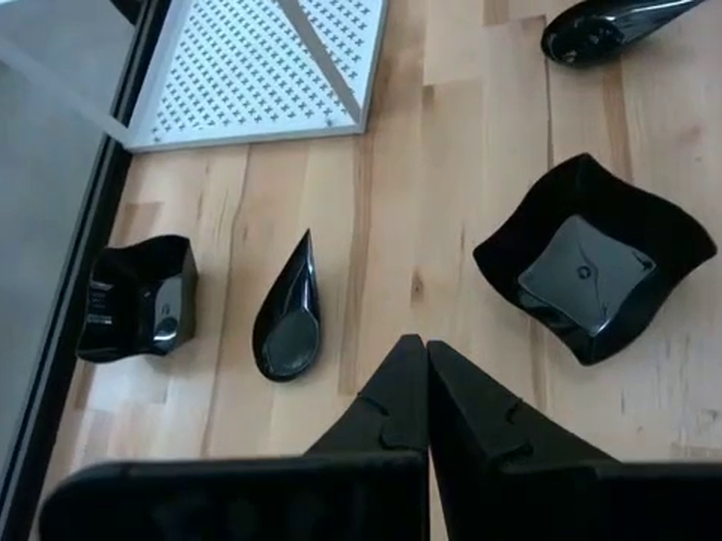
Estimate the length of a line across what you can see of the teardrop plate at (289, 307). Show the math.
True size ≈ 3.8 cm
Opposite edges: (262, 305), (318, 305)
Apparent size = 318 − 262 = 56 px
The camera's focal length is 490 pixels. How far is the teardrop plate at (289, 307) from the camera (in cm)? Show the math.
Depth = focal length × true size ÷ apparent size = 490 × 3.8 ÷ 56 = 33.2 cm
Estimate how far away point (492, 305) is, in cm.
28.6
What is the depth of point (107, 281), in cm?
35.8
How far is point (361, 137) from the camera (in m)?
0.36
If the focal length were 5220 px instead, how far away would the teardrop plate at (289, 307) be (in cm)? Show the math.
Depth = focal length × true size ÷ apparent size = 5220 × 3.8 ÷ 56 = 354.2 cm
